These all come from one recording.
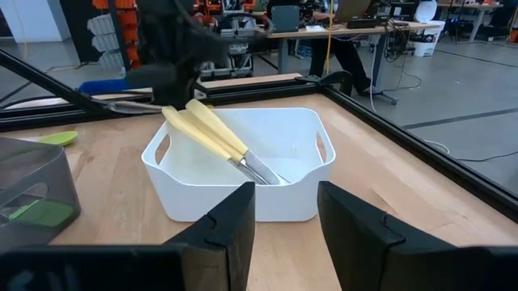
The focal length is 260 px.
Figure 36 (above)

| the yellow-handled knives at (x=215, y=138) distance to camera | 0.324 m |
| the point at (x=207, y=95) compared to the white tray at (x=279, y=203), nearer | the white tray at (x=279, y=203) |
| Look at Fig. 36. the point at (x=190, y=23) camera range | 0.273 m |
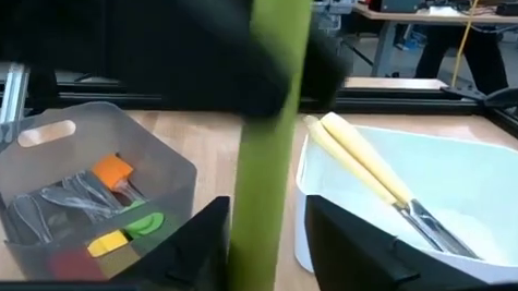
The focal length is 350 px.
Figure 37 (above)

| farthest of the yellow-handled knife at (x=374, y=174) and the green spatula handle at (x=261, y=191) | the yellow-handled knife |
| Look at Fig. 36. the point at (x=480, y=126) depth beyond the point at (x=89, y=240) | 1.965 m |
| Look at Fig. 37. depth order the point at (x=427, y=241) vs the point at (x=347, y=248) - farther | the point at (x=427, y=241) |
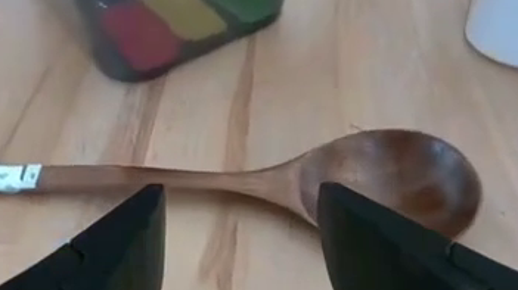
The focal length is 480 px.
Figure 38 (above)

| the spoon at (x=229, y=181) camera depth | 0.209 m |
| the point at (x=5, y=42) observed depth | 0.273 m |
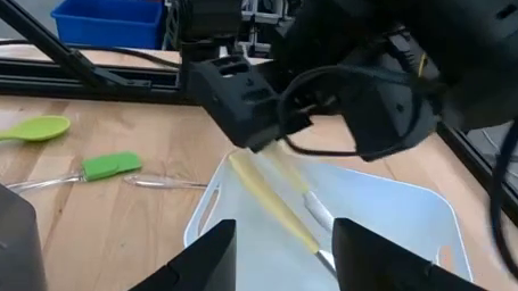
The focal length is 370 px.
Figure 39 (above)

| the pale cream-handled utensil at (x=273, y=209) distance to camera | 0.313 m |
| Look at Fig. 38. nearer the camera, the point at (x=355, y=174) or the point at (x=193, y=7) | the point at (x=355, y=174) |
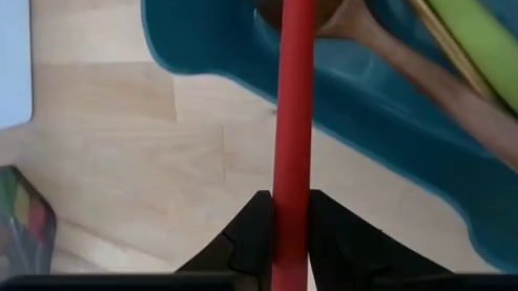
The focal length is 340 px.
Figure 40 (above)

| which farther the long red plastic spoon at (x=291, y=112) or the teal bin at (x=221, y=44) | the teal bin |
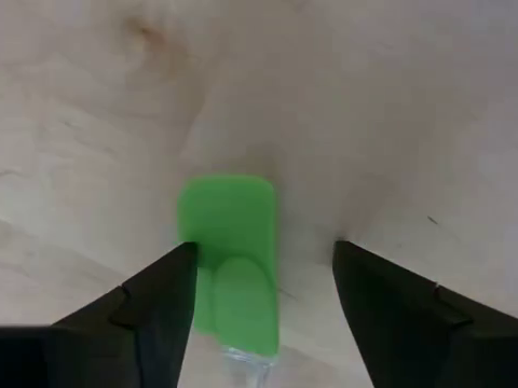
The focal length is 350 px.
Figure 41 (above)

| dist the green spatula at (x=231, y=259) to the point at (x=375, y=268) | 0.040 m |
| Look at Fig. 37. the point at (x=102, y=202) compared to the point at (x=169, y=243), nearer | the point at (x=169, y=243) |
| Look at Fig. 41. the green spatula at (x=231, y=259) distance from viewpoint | 0.103 m |
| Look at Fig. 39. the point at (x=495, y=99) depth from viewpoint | 0.151 m |
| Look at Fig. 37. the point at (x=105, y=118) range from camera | 0.381 m |
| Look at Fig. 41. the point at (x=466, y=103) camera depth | 0.088 m |
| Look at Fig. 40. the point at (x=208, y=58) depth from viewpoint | 0.177 m |
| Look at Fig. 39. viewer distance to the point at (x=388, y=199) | 0.325 m |
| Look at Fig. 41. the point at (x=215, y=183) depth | 0.097 m |
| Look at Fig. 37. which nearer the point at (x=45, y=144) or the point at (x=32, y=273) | the point at (x=32, y=273) |
